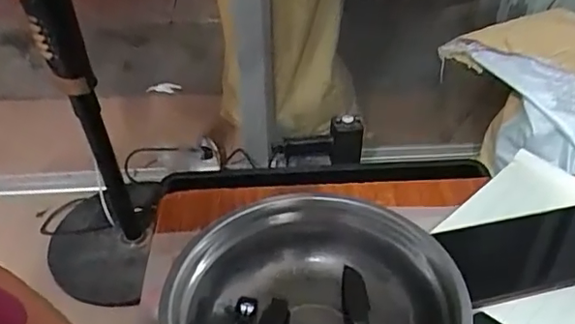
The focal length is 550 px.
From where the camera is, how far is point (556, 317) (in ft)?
1.34

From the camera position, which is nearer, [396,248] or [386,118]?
[396,248]

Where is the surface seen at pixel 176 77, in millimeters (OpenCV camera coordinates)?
(-432, -328, 2186)

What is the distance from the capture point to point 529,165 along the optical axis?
51.5cm

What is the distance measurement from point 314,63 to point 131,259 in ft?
1.98

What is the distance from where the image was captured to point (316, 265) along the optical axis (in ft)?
1.45

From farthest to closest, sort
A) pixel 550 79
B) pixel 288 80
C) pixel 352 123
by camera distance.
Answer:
1. pixel 288 80
2. pixel 352 123
3. pixel 550 79

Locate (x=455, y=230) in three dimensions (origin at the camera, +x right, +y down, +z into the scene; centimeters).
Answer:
(14.9, 6.1, 47.6)

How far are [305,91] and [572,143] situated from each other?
23.74 inches

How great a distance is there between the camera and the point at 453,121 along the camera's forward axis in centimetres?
147.9

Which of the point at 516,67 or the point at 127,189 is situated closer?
the point at 516,67

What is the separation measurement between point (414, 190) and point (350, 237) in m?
0.13

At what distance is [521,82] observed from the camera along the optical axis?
3.409ft

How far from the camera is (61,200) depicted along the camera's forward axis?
131.8 cm

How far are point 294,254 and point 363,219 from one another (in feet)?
0.21

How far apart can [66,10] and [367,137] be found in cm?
84.8

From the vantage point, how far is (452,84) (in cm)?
134.8

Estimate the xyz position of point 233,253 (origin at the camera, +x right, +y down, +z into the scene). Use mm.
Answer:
(-42, 73, 436)

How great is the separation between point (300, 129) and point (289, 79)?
0.12 m

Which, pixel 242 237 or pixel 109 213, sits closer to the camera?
pixel 242 237

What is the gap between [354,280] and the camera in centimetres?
43.2

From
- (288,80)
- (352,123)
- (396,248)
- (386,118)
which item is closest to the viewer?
(396,248)

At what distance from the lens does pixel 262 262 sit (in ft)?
1.44
